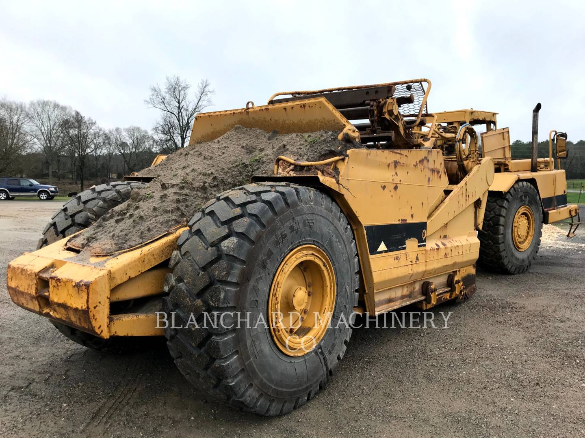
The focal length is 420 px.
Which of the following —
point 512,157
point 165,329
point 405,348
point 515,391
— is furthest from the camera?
point 512,157

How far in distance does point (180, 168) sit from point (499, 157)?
242 inches

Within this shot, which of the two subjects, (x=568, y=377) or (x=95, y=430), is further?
(x=568, y=377)

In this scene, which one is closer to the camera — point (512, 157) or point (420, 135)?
point (420, 135)

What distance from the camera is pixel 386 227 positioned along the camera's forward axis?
3.57 m

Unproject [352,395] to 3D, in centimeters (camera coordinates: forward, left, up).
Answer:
(299, -43, -126)

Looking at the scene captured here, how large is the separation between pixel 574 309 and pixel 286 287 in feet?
13.5

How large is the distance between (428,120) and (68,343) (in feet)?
15.8

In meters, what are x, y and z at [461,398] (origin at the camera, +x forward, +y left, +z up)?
(2.98, -1.21, -1.28)

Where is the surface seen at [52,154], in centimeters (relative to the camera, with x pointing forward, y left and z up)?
(5038, 2896, 776)

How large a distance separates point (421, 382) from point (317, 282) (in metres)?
1.14

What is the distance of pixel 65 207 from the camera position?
3.97 metres

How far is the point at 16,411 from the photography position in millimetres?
2750

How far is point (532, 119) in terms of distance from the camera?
292 inches

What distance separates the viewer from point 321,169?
3080 millimetres

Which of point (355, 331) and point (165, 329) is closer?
point (165, 329)

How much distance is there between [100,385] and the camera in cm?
311

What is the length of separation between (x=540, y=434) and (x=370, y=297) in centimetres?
146

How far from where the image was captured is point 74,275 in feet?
7.91

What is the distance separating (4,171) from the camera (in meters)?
36.8

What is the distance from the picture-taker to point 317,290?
3.07 m

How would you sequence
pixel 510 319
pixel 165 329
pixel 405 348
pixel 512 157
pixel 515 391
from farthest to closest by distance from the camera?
pixel 512 157, pixel 510 319, pixel 405 348, pixel 515 391, pixel 165 329

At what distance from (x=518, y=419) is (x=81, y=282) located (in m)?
2.84
